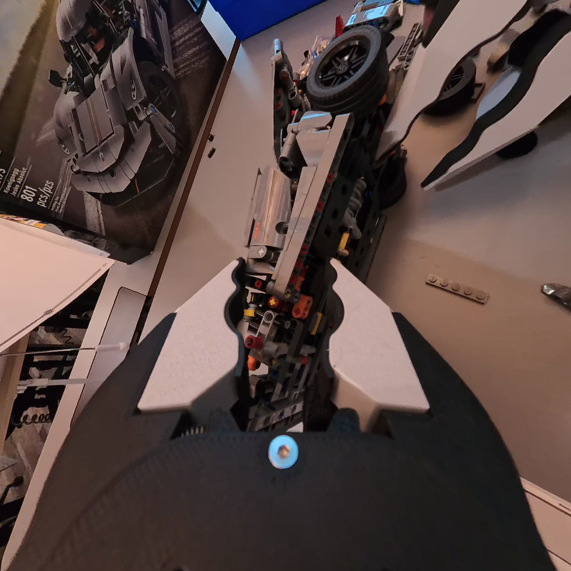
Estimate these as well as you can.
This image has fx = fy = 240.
Let me know the depth of the pale table at (x=463, y=231).

The pale table at (x=463, y=231) sits about 7.5 inches away.

Let me know the depth of the loose grey plate at (x=457, y=288).

The loose grey plate at (x=457, y=288) sits about 7.1 inches away.

Let me know the depth of the spot at (x=98, y=235).

The spot at (x=98, y=235) sits about 13.6 inches away.

Let me know the depth of the spot at (x=109, y=210).

The spot at (x=109, y=210) sits about 13.6 inches away.

Let me know the depth of the long grey side beam at (x=312, y=197).

The long grey side beam at (x=312, y=197) sits about 4.9 inches away.

Let me know the depth of the spot at (x=553, y=199).

The spot at (x=553, y=199) sits about 6.6 inches away.

Does the spot at (x=101, y=314) appear deeper in the image than the spot at (x=117, y=551)? True or false?

True.

I'd like the distance from the camera to the spot at (x=523, y=248).

Depth: 6.7 inches.

